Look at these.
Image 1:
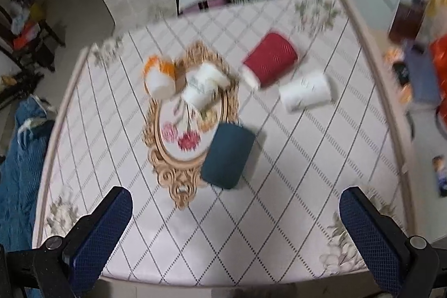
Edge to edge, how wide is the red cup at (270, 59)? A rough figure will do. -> about 86 mm
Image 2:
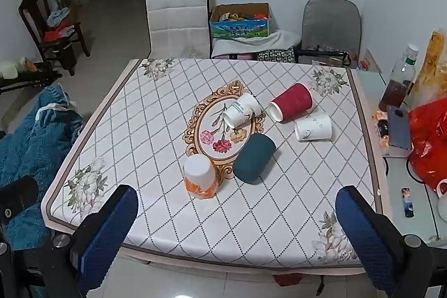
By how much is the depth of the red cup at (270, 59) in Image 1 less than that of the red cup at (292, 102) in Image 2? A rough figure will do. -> 225 mm
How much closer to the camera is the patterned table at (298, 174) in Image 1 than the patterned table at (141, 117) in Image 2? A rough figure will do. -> 328 mm
